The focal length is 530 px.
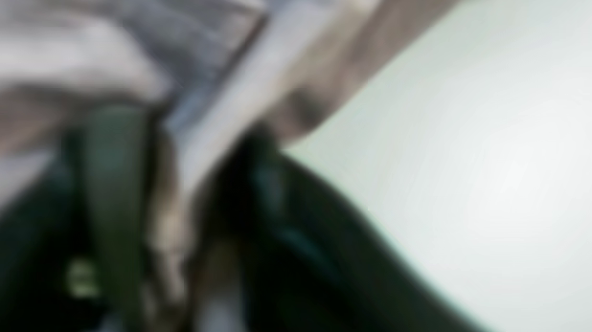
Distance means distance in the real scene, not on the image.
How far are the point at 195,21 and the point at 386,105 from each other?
4.4cm

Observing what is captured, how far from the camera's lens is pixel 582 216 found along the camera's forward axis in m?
0.125

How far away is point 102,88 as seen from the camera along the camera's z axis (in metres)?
0.106

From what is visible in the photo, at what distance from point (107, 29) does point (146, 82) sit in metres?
0.014

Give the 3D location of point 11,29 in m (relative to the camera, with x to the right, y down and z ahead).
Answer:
(-0.060, -0.030, 0.104)

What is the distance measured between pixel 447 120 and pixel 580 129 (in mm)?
28

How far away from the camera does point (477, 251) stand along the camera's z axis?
0.122m

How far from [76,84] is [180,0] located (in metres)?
0.028

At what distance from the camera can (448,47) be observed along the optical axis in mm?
121

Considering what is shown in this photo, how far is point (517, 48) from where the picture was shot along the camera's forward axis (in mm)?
124

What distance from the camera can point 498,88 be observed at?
0.123m

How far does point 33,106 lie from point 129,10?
0.096 ft

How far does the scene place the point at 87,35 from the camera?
0.351ft

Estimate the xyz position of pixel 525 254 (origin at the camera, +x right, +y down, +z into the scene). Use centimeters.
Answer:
(4.7, 1.9, 12.3)

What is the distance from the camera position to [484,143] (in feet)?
0.403

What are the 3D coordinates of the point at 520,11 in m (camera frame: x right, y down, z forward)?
(0.046, -0.032, 0.124)

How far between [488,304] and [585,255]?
0.075 feet

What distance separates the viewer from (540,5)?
0.124 metres
